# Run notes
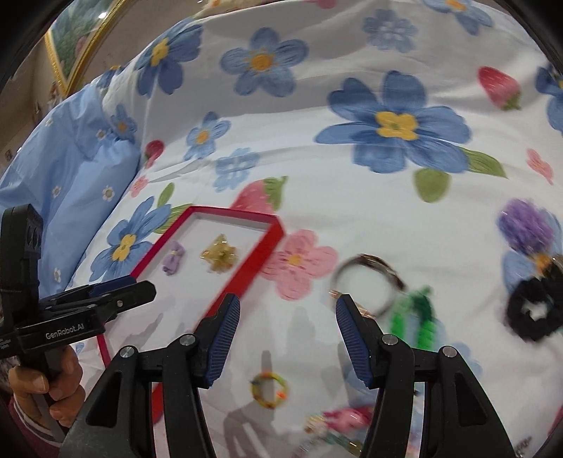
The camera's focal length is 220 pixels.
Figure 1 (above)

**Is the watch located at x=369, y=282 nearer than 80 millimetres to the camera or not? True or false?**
false

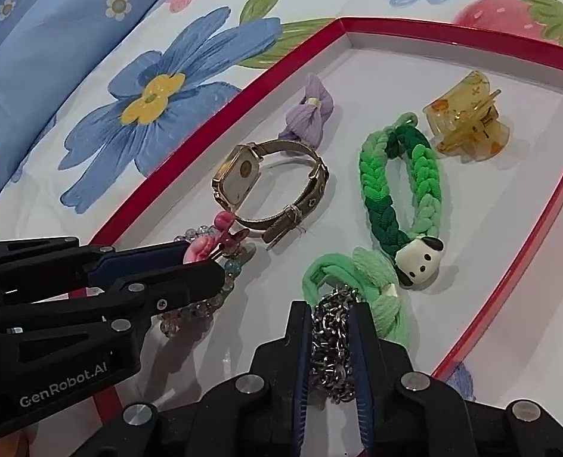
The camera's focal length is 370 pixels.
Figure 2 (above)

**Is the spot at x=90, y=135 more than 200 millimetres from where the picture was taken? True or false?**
true

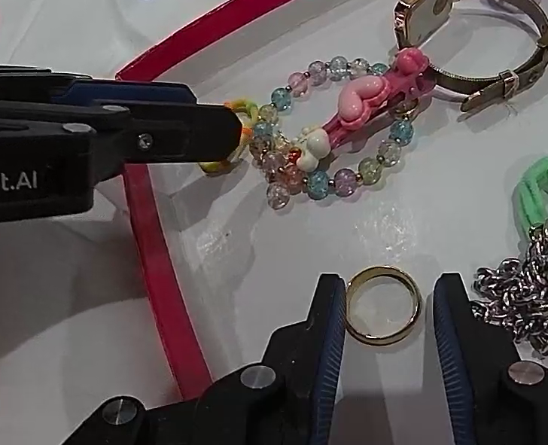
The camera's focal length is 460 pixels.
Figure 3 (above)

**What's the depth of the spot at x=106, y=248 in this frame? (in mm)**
161 millimetres

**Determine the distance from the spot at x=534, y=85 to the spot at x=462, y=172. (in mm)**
47 millimetres

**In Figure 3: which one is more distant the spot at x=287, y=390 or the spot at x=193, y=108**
the spot at x=193, y=108

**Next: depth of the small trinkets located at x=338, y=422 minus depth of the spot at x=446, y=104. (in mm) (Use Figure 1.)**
-154 millimetres

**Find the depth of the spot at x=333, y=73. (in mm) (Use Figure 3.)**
178 millimetres

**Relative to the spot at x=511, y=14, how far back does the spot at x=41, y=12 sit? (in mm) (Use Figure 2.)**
261 millimetres

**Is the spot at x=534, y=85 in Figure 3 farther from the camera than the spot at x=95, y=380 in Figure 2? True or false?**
true

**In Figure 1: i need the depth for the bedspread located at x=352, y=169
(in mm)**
277 millimetres

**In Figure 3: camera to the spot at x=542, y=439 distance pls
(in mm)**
55 millimetres

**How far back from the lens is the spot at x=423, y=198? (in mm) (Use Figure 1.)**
211 millimetres

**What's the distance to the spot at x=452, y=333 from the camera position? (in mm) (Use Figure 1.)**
124 millimetres

